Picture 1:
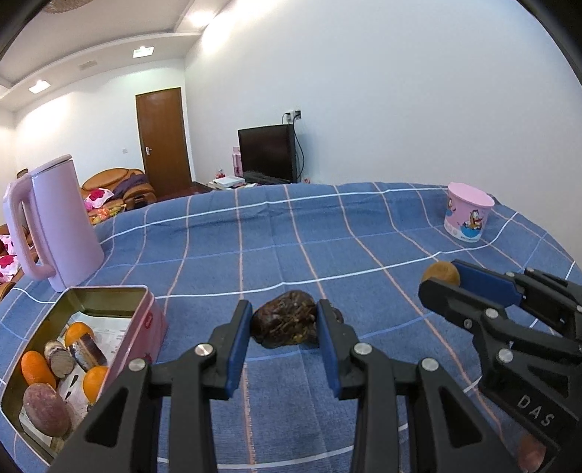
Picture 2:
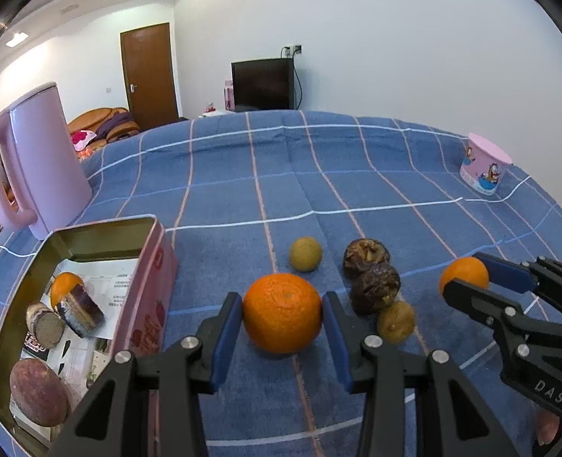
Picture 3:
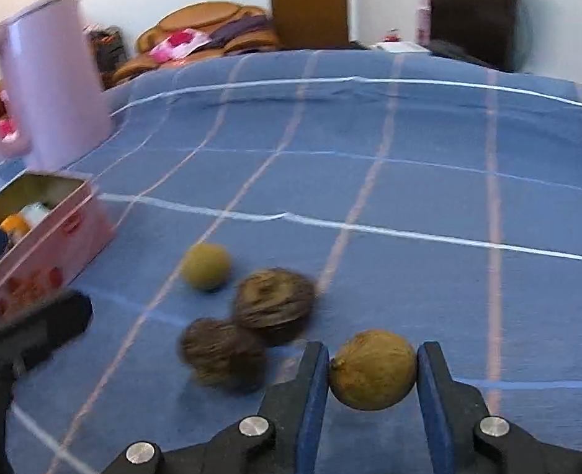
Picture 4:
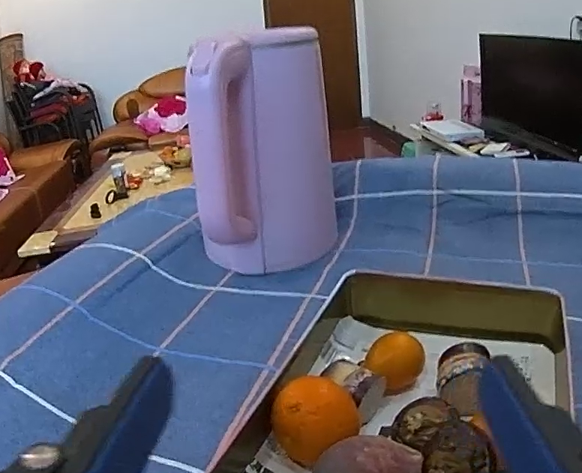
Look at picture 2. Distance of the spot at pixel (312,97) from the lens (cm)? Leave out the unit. 140.9
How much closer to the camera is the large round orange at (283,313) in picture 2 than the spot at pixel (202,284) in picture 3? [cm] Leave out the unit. 9.3
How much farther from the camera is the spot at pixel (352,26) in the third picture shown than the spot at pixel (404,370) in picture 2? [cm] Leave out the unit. 386.3
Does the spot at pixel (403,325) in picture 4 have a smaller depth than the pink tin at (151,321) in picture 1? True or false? False.
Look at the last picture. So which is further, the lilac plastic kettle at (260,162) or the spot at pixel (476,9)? spot at pixel (476,9)
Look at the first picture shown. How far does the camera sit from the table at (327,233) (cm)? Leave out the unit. 36.5
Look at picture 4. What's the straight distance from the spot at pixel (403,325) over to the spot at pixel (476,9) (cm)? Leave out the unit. 247.7
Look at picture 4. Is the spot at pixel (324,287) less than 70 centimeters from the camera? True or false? True.
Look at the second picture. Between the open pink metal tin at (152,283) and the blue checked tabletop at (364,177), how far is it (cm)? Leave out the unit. 28.2
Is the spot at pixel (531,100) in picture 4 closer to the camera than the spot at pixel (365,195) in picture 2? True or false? False.
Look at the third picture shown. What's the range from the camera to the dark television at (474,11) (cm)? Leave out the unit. 133.3
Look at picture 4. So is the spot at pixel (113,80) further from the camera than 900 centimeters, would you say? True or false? False.
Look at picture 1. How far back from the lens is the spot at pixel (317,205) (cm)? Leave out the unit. 38.6
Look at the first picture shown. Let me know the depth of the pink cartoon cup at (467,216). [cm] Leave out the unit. 31.1
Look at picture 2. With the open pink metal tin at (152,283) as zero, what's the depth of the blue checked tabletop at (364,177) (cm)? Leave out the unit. 16.9
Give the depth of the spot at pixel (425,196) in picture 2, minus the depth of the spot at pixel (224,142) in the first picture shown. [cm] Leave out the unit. -237.6
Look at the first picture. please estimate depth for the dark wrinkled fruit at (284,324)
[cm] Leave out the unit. 10.0
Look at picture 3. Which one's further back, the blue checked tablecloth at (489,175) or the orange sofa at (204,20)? orange sofa
